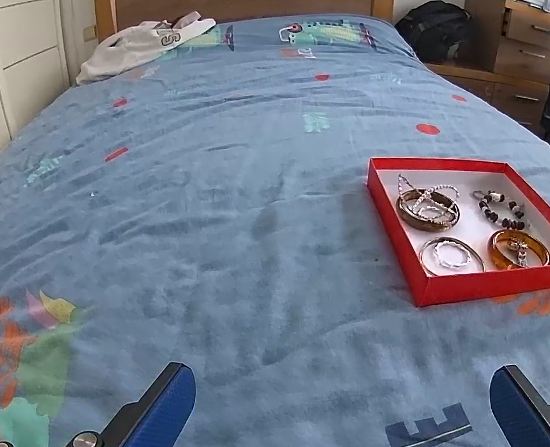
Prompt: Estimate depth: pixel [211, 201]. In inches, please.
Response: 16.6 in

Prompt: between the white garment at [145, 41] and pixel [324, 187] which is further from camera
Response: the white garment at [145, 41]

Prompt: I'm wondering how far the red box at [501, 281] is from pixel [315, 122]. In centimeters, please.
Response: 44.3 cm

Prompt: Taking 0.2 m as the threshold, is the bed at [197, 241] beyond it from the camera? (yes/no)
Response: yes

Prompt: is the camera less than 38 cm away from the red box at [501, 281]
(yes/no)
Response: yes

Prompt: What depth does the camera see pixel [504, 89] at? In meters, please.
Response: 1.487 m

